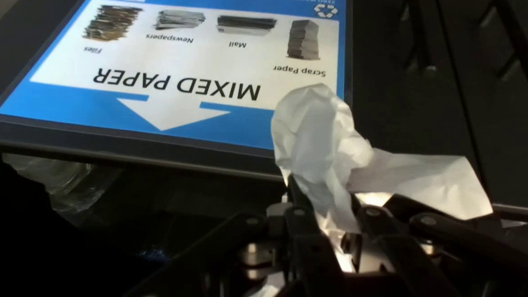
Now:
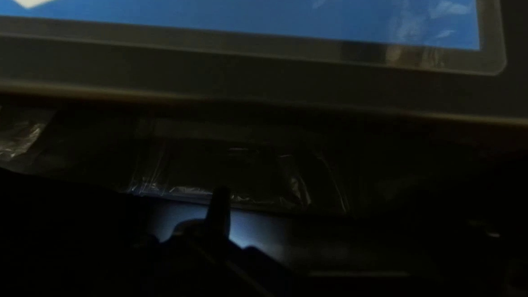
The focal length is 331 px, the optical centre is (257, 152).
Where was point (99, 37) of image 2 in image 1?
[190, 143]
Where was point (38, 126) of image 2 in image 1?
[100, 192]
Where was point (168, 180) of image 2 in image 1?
[173, 248]
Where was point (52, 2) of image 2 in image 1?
[170, 128]
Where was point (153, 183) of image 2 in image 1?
[161, 250]
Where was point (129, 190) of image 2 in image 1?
[140, 254]
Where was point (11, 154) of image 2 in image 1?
[78, 210]
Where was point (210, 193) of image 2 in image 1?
hidden
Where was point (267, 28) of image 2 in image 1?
[259, 144]
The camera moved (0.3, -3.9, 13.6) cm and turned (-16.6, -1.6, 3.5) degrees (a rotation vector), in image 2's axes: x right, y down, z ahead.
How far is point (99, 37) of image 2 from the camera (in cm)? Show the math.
In image 1: (190, 143)
Lens distortion: small
Without the rotation = (190, 143) rotated by (16.6, 1.6, -3.5) degrees = (193, 48)
Parallax in x = 193 − 99 = 94 px
Pixels from centre = 193 − 257 = -64 px
Depth = (focal length × move right − pixels from centre × move ahead) ÷ parallax = (331 × 0.3 − (-64) × 13.6) ÷ 94 = (99.3 − (-870.4)) ÷ 94 = 969.7 ÷ 94 = 10.3 cm
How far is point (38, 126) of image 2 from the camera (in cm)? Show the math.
In image 1: (100, 192)
Lens distortion: small
Without the rotation = (100, 192) rotated by (16.6, 1.6, -3.5) degrees = (111, 105)
Parallax in x = 111 − 38 = 73 px
Pixels from centre = 111 − 257 = -146 px
Depth = (focal length × move right − pixels from centre × move ahead) ÷ parallax = (331 × 0.3 − (-146) × 13.6) ÷ 73 = (99.3 − (-1985.6)) ÷ 73 = 2084.9 ÷ 73 = 28.6 cm
